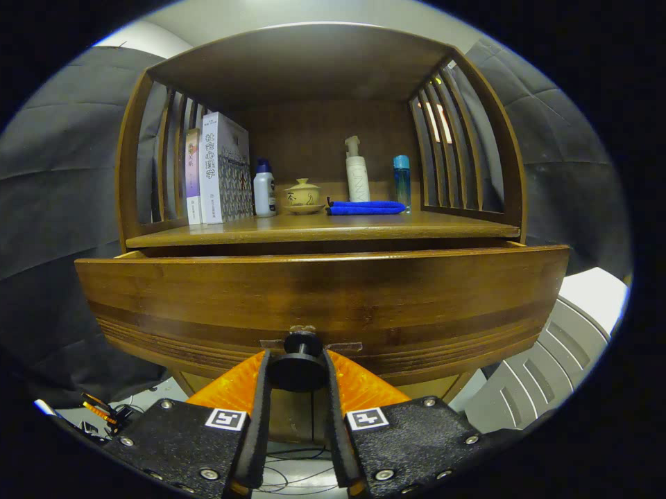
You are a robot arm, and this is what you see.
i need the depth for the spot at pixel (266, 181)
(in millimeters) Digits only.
401
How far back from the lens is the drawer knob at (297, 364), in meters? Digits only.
0.112
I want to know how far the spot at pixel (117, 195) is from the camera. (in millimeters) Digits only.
189
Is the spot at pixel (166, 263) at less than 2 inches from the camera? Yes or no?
no
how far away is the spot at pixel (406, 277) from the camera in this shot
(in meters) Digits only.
0.134
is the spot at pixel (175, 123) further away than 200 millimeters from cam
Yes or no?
yes
